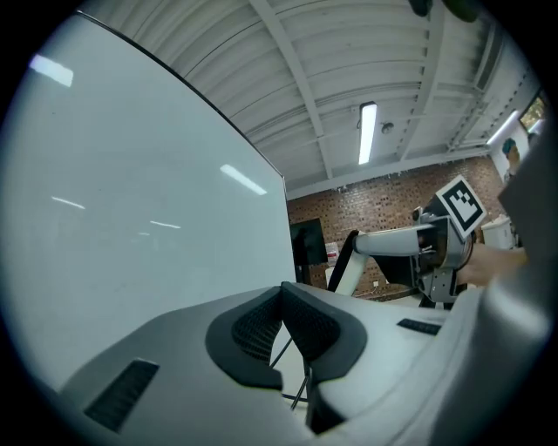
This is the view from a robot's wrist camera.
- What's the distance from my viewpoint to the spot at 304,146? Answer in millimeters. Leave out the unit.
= 2087
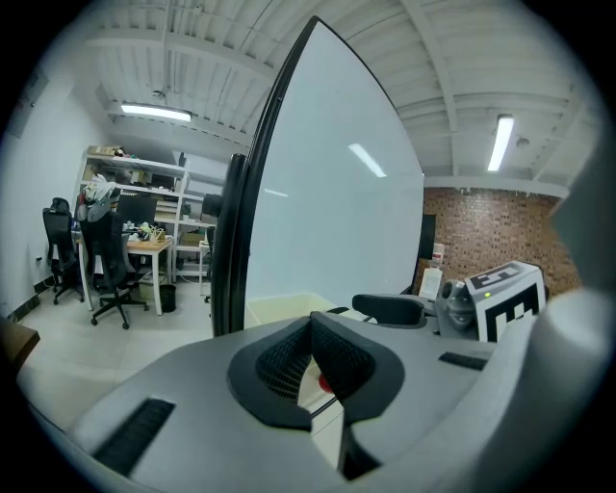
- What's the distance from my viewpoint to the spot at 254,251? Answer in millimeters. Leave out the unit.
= 179
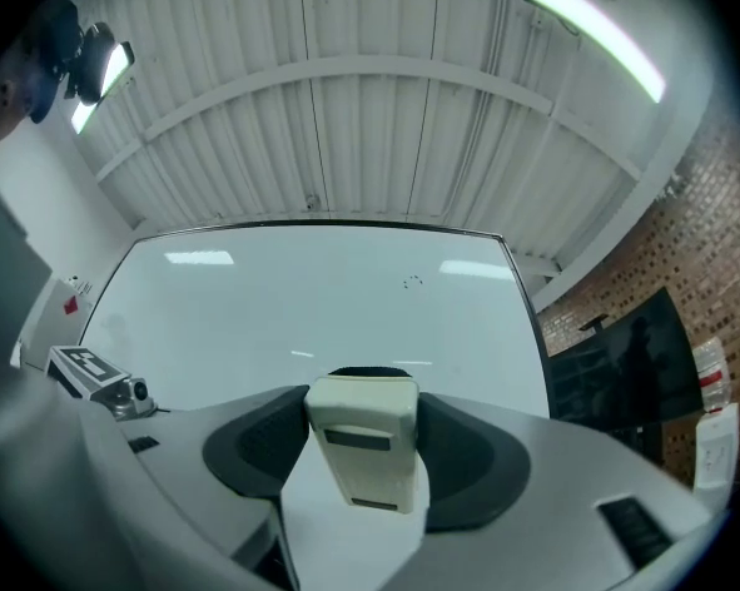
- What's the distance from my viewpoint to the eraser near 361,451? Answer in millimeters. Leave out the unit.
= 79
